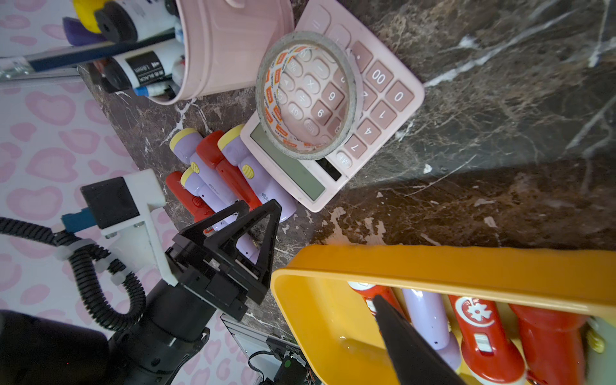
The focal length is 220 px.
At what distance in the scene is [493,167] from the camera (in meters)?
0.172

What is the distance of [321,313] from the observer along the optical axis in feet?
1.114

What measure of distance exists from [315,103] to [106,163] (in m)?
0.658

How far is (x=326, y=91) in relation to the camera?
0.642 feet

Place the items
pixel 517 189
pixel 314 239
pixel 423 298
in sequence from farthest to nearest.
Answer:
pixel 314 239, pixel 423 298, pixel 517 189

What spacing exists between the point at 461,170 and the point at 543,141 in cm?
5.0

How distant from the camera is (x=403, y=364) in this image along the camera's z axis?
6.9cm

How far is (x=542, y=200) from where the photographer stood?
0.161 metres

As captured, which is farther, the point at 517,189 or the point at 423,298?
the point at 423,298

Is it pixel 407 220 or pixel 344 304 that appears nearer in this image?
pixel 407 220

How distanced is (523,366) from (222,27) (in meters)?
0.363

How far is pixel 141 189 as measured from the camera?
5.87 inches

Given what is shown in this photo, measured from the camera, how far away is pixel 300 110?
8.15 inches

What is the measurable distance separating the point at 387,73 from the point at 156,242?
212 mm

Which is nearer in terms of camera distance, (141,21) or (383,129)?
(141,21)

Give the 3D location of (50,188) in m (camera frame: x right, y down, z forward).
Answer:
(-0.580, -0.007, 0.496)

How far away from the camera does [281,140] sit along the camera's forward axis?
20.8 centimetres

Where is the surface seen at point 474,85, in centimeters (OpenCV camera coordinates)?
(13.1, -7.6, 16.4)

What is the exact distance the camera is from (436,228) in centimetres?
20.8

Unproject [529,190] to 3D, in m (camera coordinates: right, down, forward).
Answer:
(0.174, -0.001, 0.165)

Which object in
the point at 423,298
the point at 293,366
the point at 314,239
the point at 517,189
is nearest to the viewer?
the point at 517,189

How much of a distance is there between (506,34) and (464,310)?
0.686ft

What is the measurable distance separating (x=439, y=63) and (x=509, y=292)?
6.40 inches
